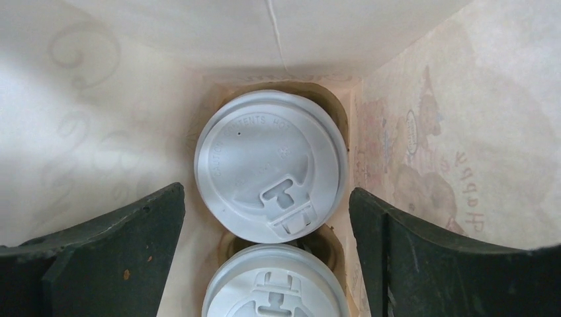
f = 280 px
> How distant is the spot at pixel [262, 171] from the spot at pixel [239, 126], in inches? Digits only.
1.0
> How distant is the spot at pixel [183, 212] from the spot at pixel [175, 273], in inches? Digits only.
1.3
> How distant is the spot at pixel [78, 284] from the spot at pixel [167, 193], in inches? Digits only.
2.3
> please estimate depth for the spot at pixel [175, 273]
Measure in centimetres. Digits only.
15.1
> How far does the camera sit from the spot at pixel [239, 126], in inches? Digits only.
5.5
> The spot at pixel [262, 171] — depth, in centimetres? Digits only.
14.5
